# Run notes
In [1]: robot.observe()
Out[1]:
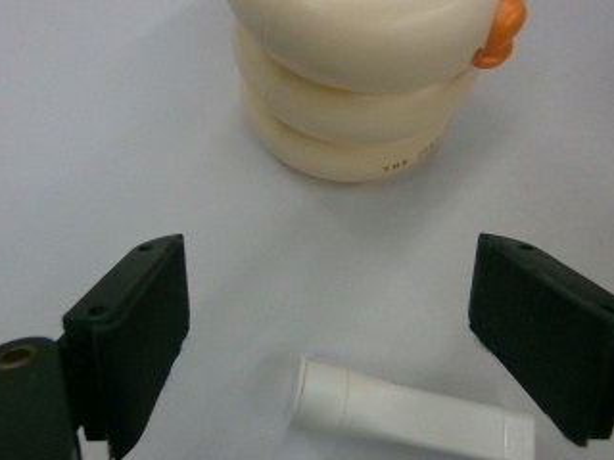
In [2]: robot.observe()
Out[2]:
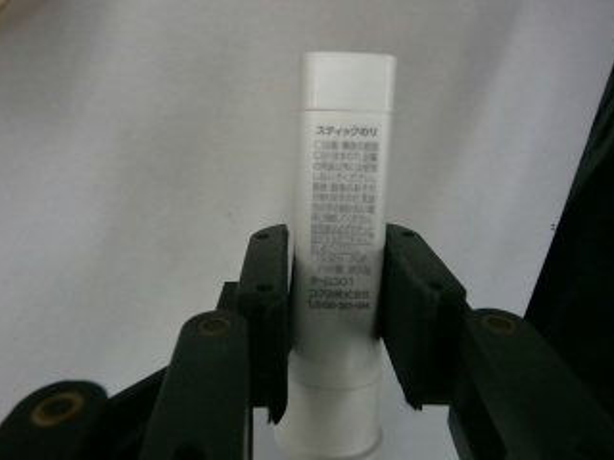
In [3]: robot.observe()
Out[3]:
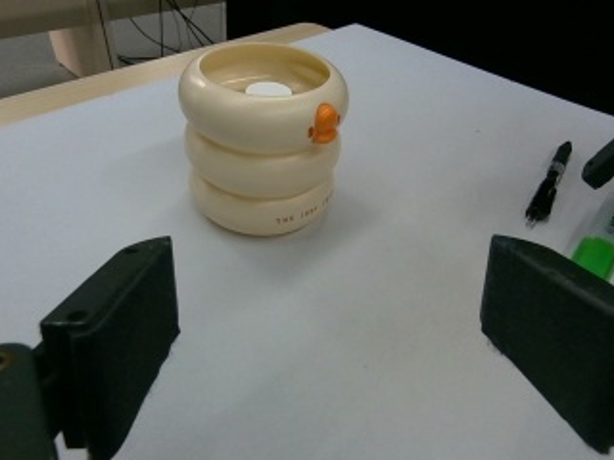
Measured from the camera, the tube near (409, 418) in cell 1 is 5.9 inches away.
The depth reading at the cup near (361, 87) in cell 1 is 5.1 inches.
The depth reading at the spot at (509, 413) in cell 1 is 6.1 inches.
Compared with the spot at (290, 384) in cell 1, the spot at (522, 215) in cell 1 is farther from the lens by 1.2 inches.
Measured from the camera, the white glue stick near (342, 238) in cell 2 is 3.1 inches away.
